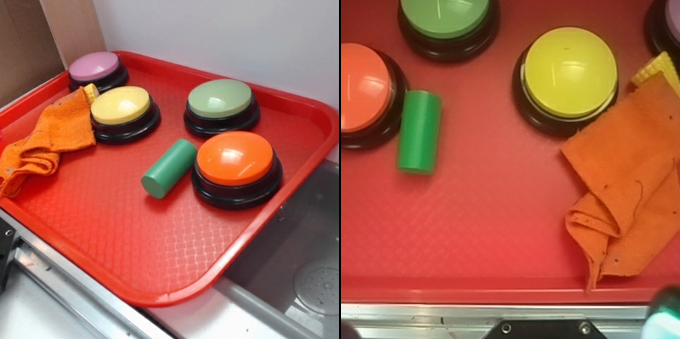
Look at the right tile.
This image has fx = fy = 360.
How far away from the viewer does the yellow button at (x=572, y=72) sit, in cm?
Its depth is about 26.6 cm.
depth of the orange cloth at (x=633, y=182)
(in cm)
Depth: 26.9 cm.
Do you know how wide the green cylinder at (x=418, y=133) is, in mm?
Close to 28 mm.
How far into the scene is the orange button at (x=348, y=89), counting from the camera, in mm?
267 mm from the camera.
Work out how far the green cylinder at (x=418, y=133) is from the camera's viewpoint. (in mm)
I'd estimate 271 mm.
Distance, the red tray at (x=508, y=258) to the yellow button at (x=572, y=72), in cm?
I'd say 15.0 cm.
